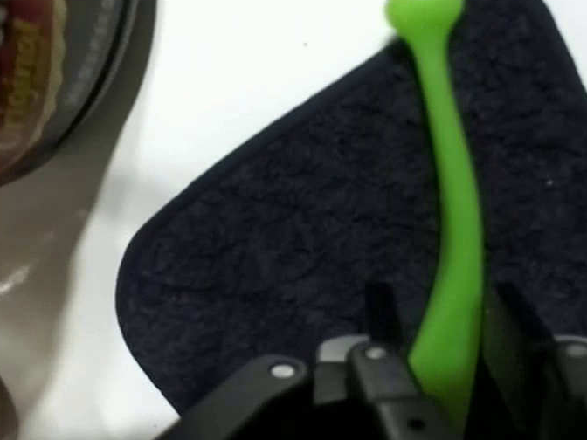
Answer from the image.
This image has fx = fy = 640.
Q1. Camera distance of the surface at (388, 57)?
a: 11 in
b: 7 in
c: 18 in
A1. b

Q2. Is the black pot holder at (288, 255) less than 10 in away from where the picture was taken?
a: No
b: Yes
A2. b

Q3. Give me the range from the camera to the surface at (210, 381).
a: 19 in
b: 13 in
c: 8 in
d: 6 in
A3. c

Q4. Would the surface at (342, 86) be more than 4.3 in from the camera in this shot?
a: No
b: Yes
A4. b

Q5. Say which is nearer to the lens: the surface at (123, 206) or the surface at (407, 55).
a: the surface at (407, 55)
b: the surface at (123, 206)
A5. a

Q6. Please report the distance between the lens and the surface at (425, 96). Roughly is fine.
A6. 7 in

